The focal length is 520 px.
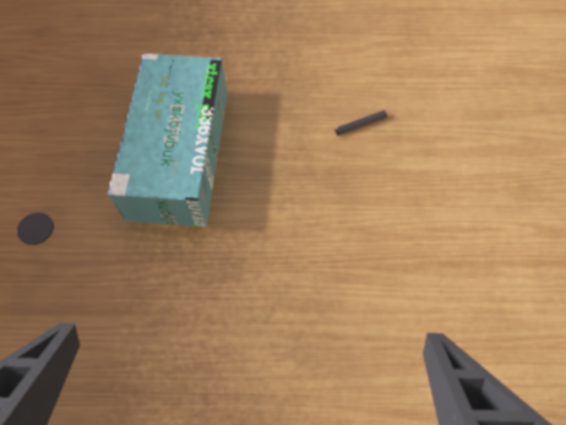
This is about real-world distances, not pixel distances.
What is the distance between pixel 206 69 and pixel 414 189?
0.532 feet

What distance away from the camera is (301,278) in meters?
0.325

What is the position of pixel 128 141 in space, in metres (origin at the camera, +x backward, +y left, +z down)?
(-0.328, 0.097, -0.044)

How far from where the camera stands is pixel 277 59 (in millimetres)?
407

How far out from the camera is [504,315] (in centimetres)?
31.4

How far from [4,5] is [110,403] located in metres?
0.338

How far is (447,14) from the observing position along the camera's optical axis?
0.428 m

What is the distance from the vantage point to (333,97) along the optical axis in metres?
0.390

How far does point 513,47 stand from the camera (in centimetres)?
41.1

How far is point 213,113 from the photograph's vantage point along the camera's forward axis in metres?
0.341

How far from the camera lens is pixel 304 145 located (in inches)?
14.60

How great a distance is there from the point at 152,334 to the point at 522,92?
315mm

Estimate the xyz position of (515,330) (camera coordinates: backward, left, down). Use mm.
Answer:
(-310, -140, 71)
